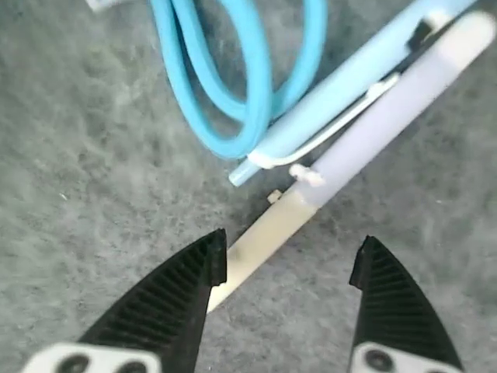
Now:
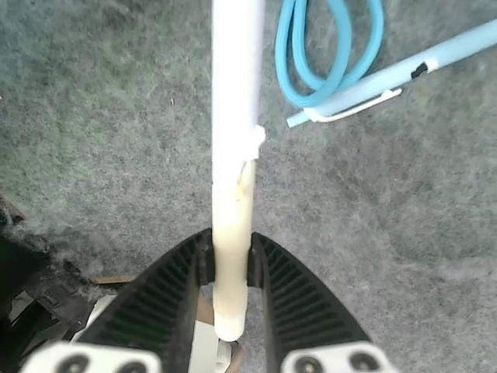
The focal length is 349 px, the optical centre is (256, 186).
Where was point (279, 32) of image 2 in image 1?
[166, 46]
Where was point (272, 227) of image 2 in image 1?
[275, 317]
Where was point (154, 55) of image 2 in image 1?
[11, 143]
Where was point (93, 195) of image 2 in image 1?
[27, 338]
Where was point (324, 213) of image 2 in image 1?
[343, 280]
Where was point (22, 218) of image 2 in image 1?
out of view
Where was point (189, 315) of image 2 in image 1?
on the gripper
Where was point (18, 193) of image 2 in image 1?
out of view
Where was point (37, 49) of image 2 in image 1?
out of view
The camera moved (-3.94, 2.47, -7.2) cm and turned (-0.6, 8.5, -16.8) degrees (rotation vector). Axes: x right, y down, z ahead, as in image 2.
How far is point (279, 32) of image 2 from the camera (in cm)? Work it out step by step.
Match in image 1: (166, 46)
Lens distortion: small
With the camera's turn undone = (166, 46) rotated by (0.6, -8.5, 16.8) degrees = (157, 7)
Parallax in x = 157 - 279 = -122 px
Pixels from centre = 157 - 256 = -99 px
Depth = (focal length · move right - pixels from centre · move ahead) / parallax = (349 · (-3.94) - (-99) · (-7.2)) / (-122) = (-1375.06 - 712.8) / (-122) = -2087.86 / (-122) = 17.1 cm
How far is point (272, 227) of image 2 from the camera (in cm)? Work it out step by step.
Match in image 1: (275, 317)
Lens distortion: small
With the camera's turn undone = (275, 317) rotated by (0.6, -8.5, 16.8) degrees = (185, 307)
Parallax in x = 185 - 272 = -87 px
Pixels from centre = 185 - 256 = -71 px
Depth = (focal length · move right - pixels from centre · move ahead) / parallax = (349 · (-3.94) - (-71) · (-7.2)) / (-87) = (-1375.06 - 511.2) / (-87) = -1886.26 / (-87) = 21.7 cm
